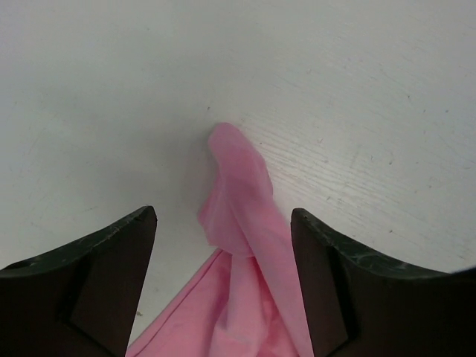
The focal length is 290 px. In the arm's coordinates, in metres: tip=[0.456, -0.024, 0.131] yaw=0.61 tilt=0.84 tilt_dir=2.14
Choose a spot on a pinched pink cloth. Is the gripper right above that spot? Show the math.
Pinched pink cloth: at (240, 308)
Where the gripper would land: (221, 195)
Gap right in the image ≈ 0.017 m
Gap up in the image ≈ -0.098 m
Image right, in the arm's axes = (cos(yaw), sin(yaw)) = (cos(0.61), sin(0.61)) = (0.820, 0.573)
Image up, in the arm's axes = (-sin(yaw), cos(yaw)) = (-0.573, 0.820)
Move = gap right * image right + gap up * image up = 0.017 * (0.820, 0.573) + (-0.098) * (-0.573, 0.820) = (0.070, -0.071) m
Target = tip + move = (0.456, -0.024) + (0.070, -0.071) = (0.526, -0.095) m
Length of the move = sqrt(0.070^2 + (-0.071)^2) = 0.100 m
Lined up (within 0.02 m)? 0.100 >= 0.02, so no
